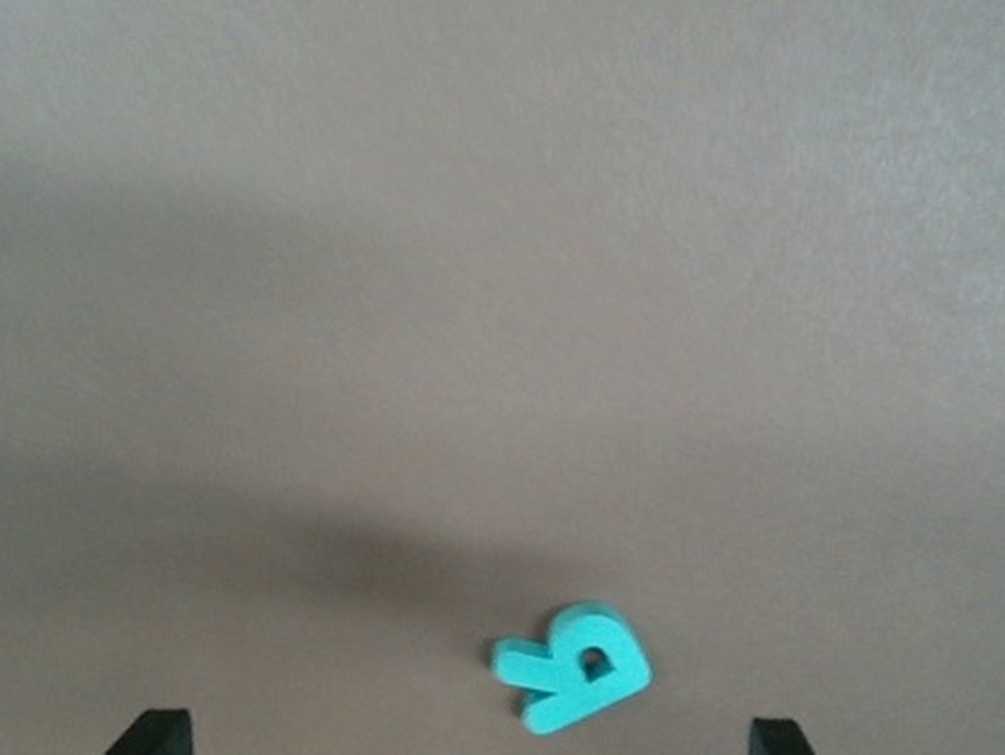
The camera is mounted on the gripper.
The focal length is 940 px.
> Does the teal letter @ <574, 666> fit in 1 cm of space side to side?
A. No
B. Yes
A. No
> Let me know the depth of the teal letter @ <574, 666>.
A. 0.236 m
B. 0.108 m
A. 0.236 m
